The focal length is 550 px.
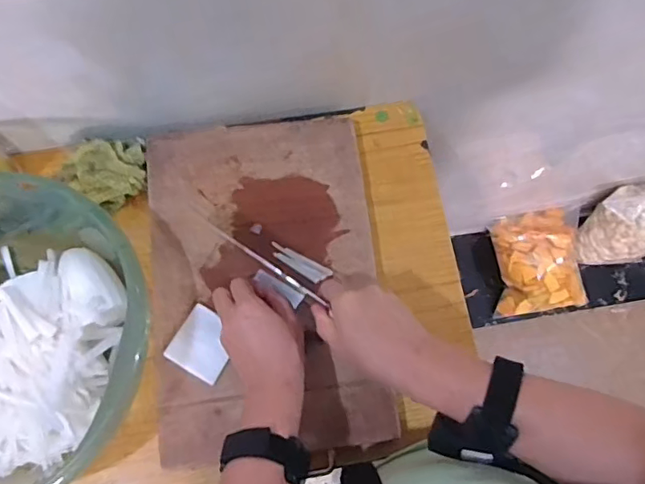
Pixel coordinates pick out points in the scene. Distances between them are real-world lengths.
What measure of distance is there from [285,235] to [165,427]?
0.229 metres

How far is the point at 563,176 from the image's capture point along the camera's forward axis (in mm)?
1260

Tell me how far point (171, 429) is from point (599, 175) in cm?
110.5

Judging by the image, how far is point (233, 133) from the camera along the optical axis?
62.0 cm

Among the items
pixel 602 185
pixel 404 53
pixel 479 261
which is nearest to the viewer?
pixel 404 53

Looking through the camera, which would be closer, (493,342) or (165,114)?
(165,114)

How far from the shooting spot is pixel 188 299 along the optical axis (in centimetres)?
57.5

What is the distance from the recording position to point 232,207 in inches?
23.53

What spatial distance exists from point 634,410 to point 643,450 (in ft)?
0.123

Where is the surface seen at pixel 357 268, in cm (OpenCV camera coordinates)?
(3.8, 2.8, 59.0)

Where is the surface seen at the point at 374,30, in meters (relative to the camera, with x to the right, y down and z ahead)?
(0.052, -0.211, 0.543)

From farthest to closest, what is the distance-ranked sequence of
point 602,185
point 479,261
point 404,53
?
1. point 479,261
2. point 602,185
3. point 404,53

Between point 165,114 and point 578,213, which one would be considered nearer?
point 165,114

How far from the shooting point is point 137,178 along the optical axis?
60.1cm

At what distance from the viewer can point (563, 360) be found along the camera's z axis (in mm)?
1313

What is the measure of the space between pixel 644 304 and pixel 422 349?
1.174 meters

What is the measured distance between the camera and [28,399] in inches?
19.30

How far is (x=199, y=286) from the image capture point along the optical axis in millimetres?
572

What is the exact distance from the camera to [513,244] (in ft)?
4.195

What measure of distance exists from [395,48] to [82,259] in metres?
0.392

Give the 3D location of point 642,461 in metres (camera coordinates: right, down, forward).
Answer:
(0.202, 0.139, 0.344)

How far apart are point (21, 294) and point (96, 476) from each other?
19.4 centimetres

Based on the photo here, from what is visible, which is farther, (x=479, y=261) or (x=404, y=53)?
(x=479, y=261)
